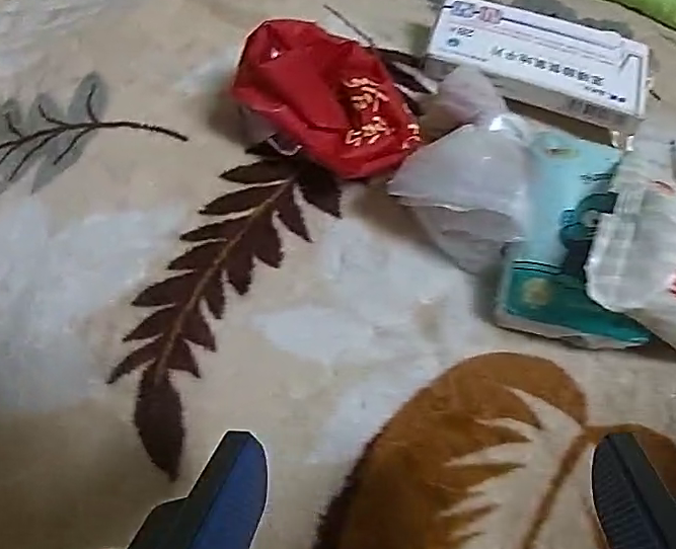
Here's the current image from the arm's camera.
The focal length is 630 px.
Looking through the camera, the teal packet near (551, 263) is about 20.6 centimeters away.
The distance between the lens and the crumpled red wrapper near (328, 99) is 23.3 centimeters.
The estimated depth of the white medicine box near (537, 58) from the camera is 28.3 centimeters.
Measured from the camera, the farther of the spot at pixel (642, 272) and the spot at pixel (653, 548) is the spot at pixel (642, 272).
